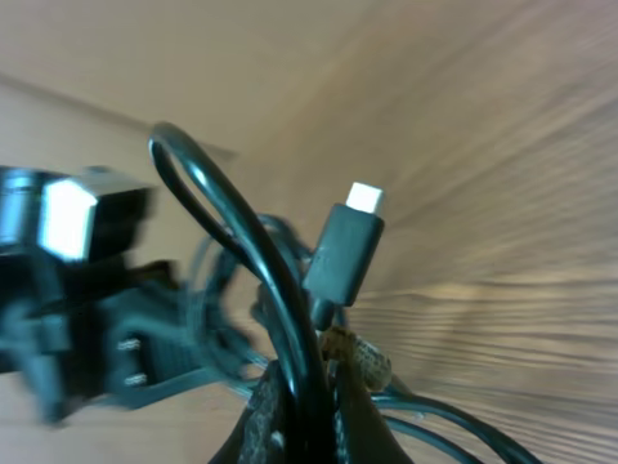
(1) what's the real distance pixel (x=196, y=416) to pixel (x=505, y=251)
In inches, please. Leave out the unit.
Solution: 26.0
(2) Which lies at a shorter distance from the camera: pixel (x=196, y=416) or pixel (x=495, y=227)?
Solution: pixel (x=495, y=227)
(3) camera distance: pixel (x=31, y=262) less than pixel (x=300, y=358)?
Solution: Nope.
(4) How much distance separates the camera from pixel (x=28, y=437) (inches)? Leave out the unit.
Solution: 29.8
(5) Compute the depth of pixel (x=505, y=251) in camera coordinates. In inches, please. Leave out the unit.
Solution: 10.5
